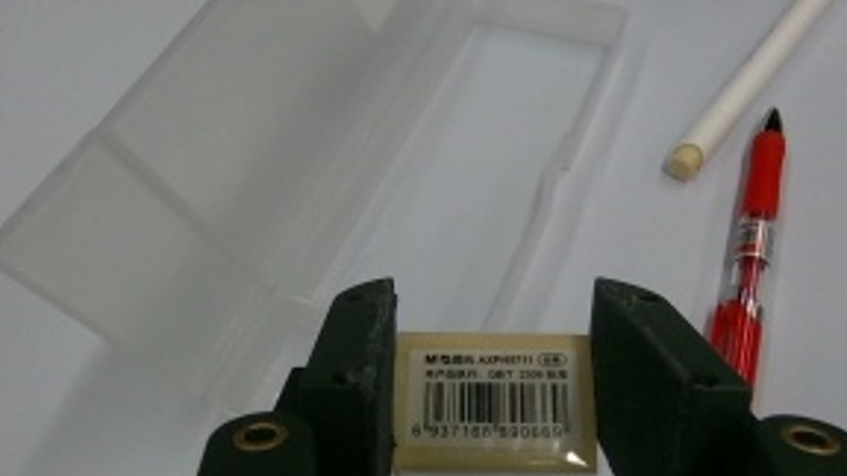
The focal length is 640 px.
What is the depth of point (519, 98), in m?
0.268
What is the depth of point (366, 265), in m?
0.235
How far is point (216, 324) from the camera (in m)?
0.199
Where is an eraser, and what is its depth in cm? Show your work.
Pixel: (495, 404)
Edges: (495, 333), (495, 471)
Span in the image = 471 - 333 = 138 px
Actual span ≈ 2.0 cm
Distance = focal length · actual span / span in the image = 640 · 2.0 / 138 = 9.3 cm
